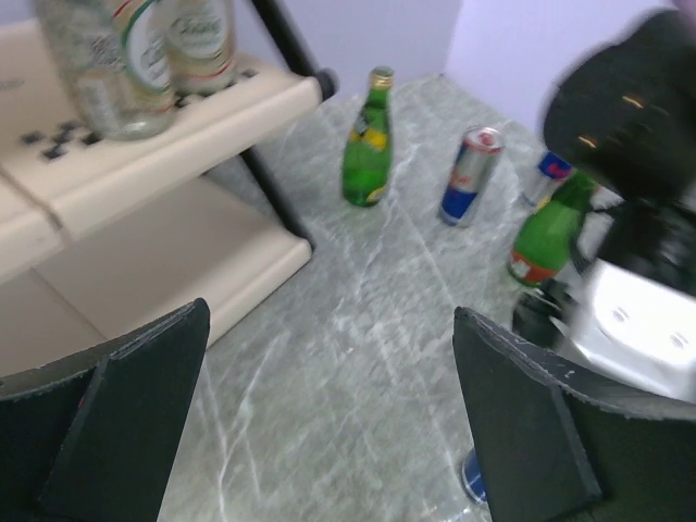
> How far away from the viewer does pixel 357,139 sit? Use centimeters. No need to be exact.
54 centimetres
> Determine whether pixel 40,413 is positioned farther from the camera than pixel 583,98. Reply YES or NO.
NO
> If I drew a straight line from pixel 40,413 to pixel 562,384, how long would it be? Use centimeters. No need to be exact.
9 centimetres
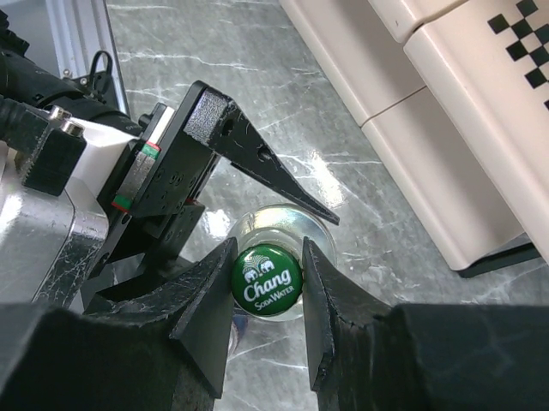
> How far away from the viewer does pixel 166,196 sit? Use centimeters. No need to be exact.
15 centimetres
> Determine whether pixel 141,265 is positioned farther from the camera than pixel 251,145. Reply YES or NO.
YES
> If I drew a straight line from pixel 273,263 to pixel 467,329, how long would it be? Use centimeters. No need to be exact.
8 centimetres
